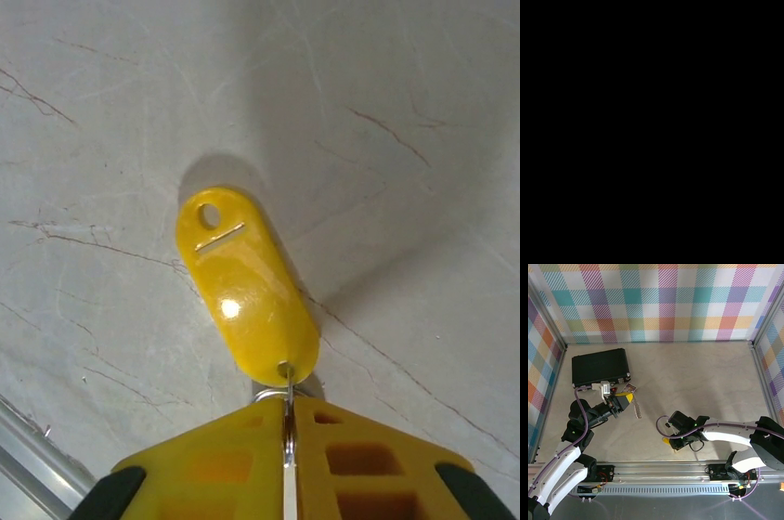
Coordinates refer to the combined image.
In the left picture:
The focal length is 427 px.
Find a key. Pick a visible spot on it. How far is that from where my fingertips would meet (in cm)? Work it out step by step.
Where the fingertips would meet: at (287, 422), depth: about 9.3 cm
Key: at (248, 294), depth: about 9.7 cm
Forward = object depth - fingertip depth = 9.7 - 9.3 = 0.4 cm
Right of the fingertips: about -0.9 cm
Down from the fingertips: about -2.8 cm
Total distance = sqrt(forward^2 + right^2 + down^2) = sqrt(0.4^2 + (-0.9)^2 + (-2.8)^2) = 3.0 cm
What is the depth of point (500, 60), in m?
0.074
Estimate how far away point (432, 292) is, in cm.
8.6
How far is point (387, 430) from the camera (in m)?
0.074
